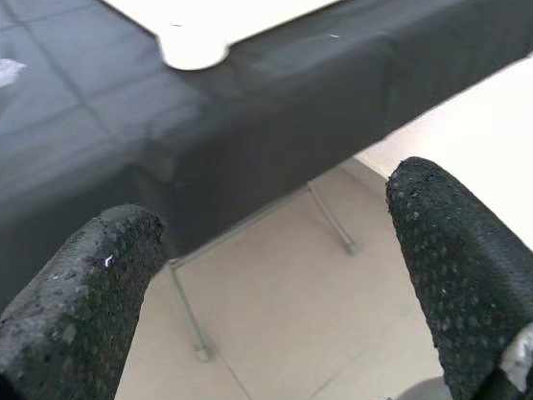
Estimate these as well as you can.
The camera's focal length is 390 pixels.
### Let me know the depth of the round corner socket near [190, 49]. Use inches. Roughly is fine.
The round corner socket near [190, 49] sits about 12 in away.

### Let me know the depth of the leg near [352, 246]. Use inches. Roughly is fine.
The leg near [352, 246] sits about 40 in away.

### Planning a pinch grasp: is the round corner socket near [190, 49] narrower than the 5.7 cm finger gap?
Yes

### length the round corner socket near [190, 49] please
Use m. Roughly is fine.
It measures roughly 0.06 m.

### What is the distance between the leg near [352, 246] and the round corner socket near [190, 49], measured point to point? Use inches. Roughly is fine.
It's about 32 in.

